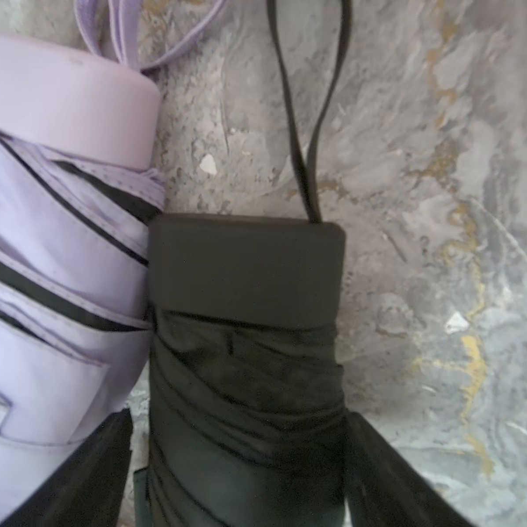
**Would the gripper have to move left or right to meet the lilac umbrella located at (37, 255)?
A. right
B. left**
B.

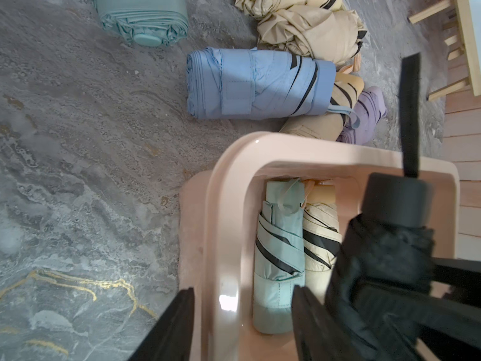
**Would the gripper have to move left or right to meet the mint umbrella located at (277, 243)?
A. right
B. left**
A.

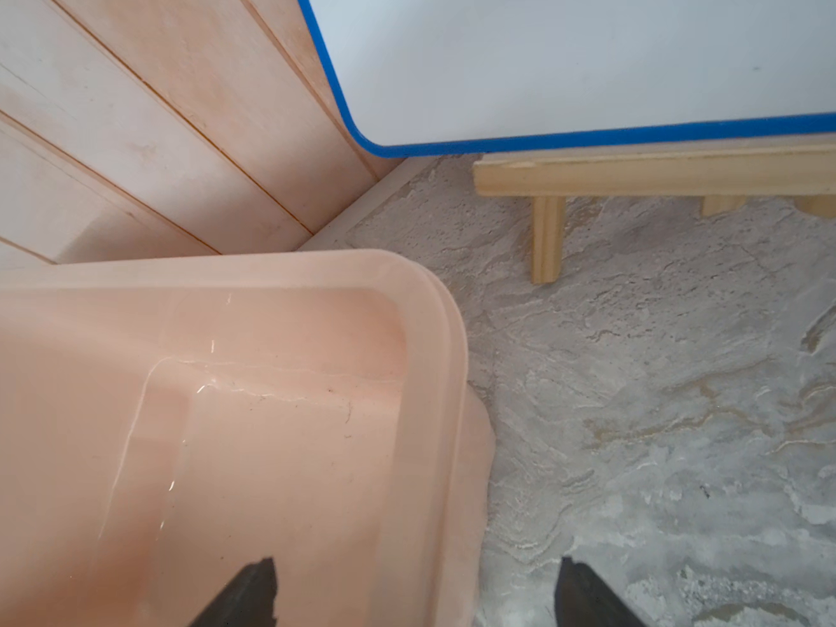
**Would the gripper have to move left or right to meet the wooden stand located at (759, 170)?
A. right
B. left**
A.

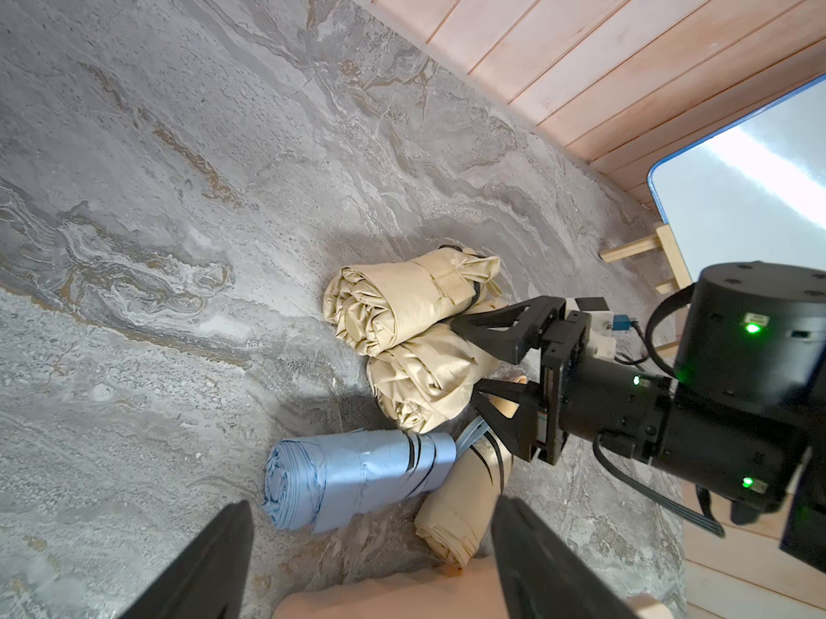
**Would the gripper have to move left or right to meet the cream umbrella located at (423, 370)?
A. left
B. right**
B.

